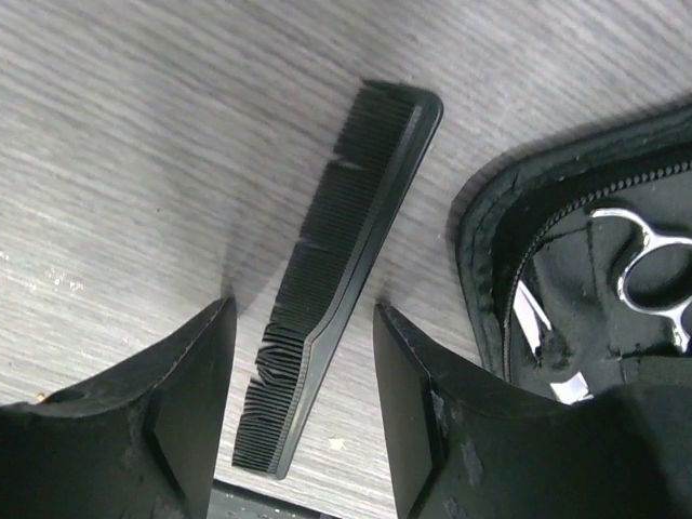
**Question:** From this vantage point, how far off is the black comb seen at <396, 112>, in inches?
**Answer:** 4.4 in.

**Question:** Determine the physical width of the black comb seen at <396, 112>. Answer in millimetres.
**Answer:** Approximately 23 mm.

